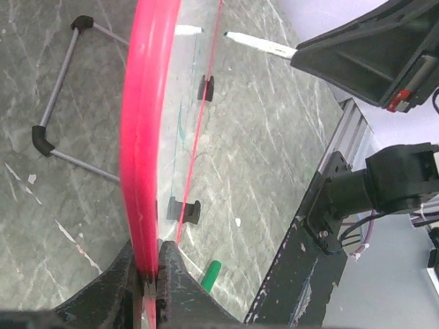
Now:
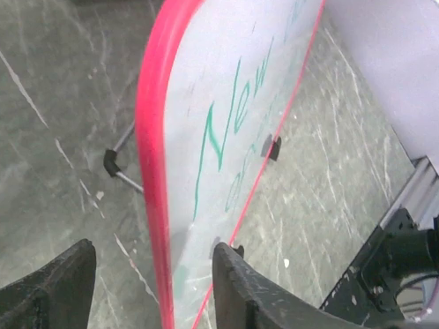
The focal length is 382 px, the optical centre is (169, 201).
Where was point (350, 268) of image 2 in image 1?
[296, 217]
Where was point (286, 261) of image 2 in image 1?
[237, 220]
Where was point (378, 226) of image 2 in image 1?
[317, 171]
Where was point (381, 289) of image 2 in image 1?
[326, 233]
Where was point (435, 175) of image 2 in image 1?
[361, 116]
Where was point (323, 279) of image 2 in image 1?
[273, 231]
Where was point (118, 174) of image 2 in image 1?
[53, 151]
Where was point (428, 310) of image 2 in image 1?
[366, 245]
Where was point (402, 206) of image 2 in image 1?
[336, 150]
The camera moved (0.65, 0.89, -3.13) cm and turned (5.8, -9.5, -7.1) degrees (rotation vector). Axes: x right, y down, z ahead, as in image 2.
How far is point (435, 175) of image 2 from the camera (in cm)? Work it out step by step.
Same point in image 1: (361, 116)
Lens distortion: too large to triangulate
Estimated depth ≈ 74.9 cm
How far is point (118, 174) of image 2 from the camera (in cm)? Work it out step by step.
Same point in image 1: (53, 151)
Lens distortion: small
With the camera's turn undone = (53, 151) rotated by (-5.8, 9.5, 7.1) degrees = (124, 181)
Disparity in y = 181 - 174 = 7 px, too small to triangulate
Estimated depth ≈ 36.6 cm
